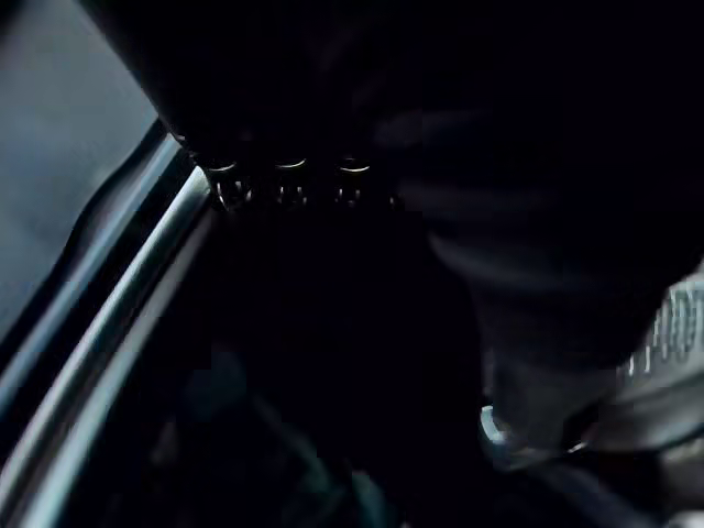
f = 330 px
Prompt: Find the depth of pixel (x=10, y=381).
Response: 0.090 metres

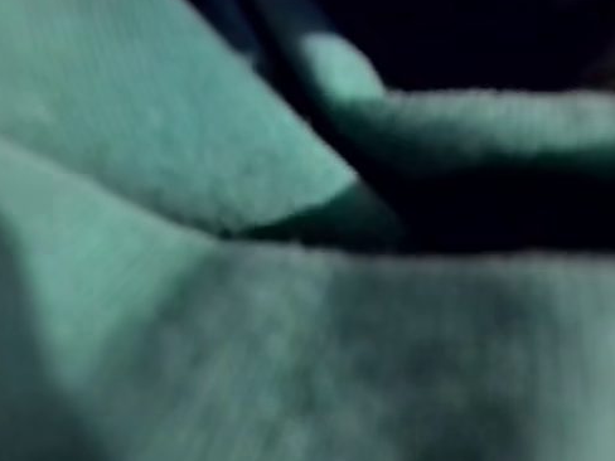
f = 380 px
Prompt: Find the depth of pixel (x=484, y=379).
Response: 0.063 metres

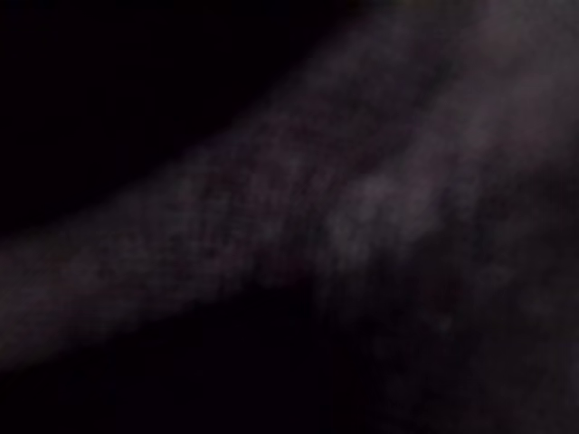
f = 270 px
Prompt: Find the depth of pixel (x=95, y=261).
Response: 0.081 metres

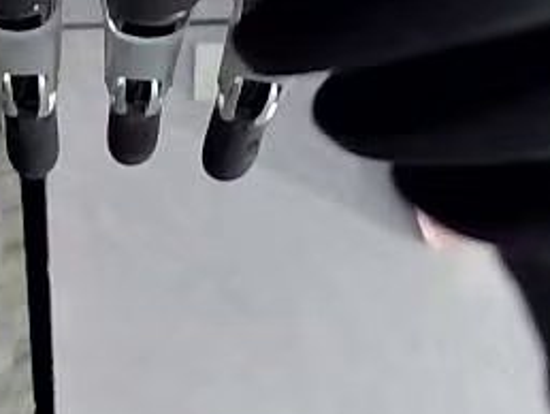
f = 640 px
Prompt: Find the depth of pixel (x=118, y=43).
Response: 0.154 metres

